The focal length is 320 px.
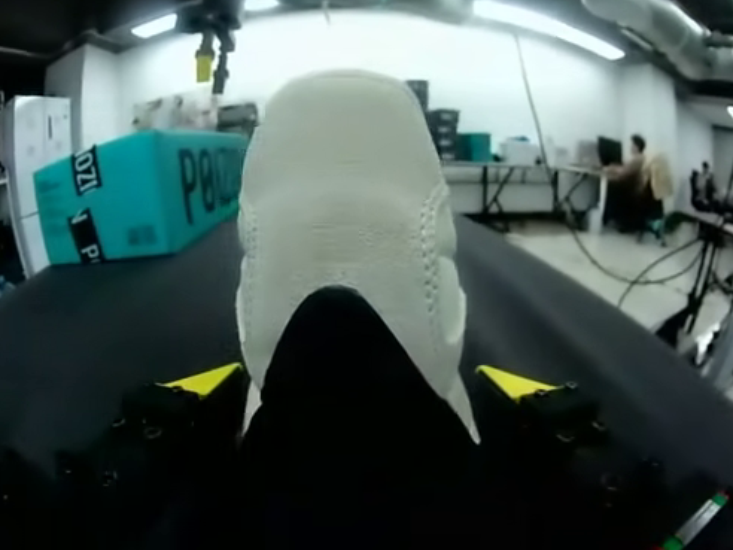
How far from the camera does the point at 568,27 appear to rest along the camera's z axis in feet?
7.120

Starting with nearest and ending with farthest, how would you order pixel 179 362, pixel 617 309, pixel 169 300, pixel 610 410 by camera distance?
pixel 610 410 → pixel 179 362 → pixel 617 309 → pixel 169 300

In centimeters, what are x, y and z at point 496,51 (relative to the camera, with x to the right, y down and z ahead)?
(145.1, -241.0, 258.6)

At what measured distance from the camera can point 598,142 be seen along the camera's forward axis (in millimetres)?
3047

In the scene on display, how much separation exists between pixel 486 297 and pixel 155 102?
12.459 feet

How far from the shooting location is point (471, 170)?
315.4 cm

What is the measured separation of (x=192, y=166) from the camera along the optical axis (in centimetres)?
37.7

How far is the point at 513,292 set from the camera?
0.723 ft

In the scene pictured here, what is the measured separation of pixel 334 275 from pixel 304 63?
10.828 ft

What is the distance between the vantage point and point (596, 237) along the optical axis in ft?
9.034

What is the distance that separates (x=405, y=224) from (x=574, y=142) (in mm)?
4237

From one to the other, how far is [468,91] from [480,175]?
0.933m

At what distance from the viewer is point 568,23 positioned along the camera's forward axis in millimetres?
2111

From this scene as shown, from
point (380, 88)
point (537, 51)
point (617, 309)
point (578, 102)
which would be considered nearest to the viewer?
point (380, 88)

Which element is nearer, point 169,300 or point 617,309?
point 617,309

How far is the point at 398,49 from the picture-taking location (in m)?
2.555

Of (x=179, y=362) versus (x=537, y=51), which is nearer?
(x=179, y=362)

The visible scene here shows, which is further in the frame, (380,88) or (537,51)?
(537,51)

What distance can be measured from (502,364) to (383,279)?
105mm

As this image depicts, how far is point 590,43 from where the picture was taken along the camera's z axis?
237.6 centimetres

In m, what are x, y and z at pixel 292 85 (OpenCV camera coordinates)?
(-0.020, -0.051, 0.073)

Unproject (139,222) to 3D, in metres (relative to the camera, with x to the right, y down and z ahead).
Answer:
(-0.281, -0.060, 0.312)

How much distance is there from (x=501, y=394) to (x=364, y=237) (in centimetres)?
6.2
